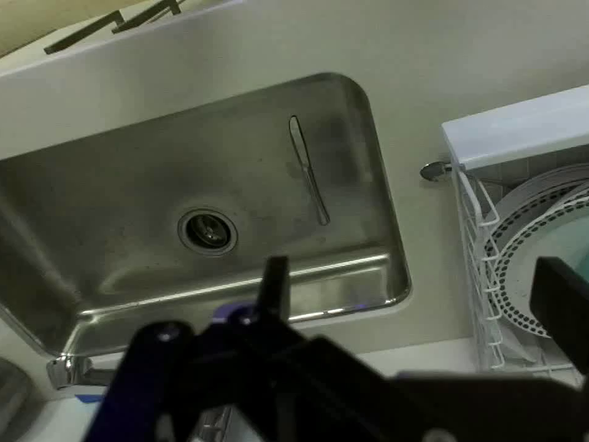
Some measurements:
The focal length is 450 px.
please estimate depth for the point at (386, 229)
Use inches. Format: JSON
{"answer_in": 33.9}
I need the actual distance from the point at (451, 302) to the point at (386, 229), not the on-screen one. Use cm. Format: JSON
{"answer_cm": 18.1}
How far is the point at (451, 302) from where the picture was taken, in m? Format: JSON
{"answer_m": 0.775}
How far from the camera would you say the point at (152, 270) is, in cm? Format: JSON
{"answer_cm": 105.3}
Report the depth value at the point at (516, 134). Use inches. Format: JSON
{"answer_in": 19.1}
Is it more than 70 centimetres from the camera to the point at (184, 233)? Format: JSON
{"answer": true}
